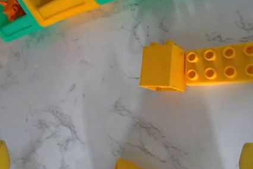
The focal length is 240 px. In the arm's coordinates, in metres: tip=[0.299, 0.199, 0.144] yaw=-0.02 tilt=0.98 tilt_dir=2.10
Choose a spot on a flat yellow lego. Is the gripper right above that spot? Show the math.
Flat yellow lego: at (226, 64)
Where the gripper would land: (225, 152)
Offset right in the picture: about 0.015 m
Offset up in the picture: about 0.068 m
Picture right, in the arm's axes = (cos(yaw), sin(yaw)) = (cos(-0.02), sin(-0.02)) = (1.000, -0.020)
Picture up, in the arm's axes = (-sin(yaw), cos(yaw)) = (0.020, 1.000)
Move = offset right * picture right + offset up * picture up = 0.015 * (1.000, -0.020) + 0.068 * (0.020, 1.000) = (0.016, 0.068) m
Goal = tip + move = (0.299, 0.199) + (0.016, 0.068) = (0.315, 0.267) m
Distance to move = sqrt(0.016^2 + 0.068^2) = 0.070 m
Lined up (within 0.02 m)? 0.070 >= 0.02, so no
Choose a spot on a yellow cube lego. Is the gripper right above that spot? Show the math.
Yellow cube lego: at (162, 67)
Where the gripper would land: (225, 152)
Offset right in the picture: about -0.033 m
Offset up in the picture: about 0.069 m
Picture right, in the arm's axes = (cos(yaw), sin(yaw)) = (cos(-0.02), sin(-0.02)) = (1.000, -0.020)
Picture up, in the arm's axes = (-sin(yaw), cos(yaw)) = (0.020, 1.000)
Move = offset right * picture right + offset up * picture up = -0.033 * (1.000, -0.020) + 0.069 * (0.020, 1.000) = (-0.032, 0.070) m
Goal = tip + move = (0.299, 0.199) + (-0.032, 0.070) = (0.267, 0.269) m
Distance to move = sqrt((-0.032)^2 + 0.070^2) = 0.077 m
Lined up (within 0.02 m)? 0.077 >= 0.02, so no
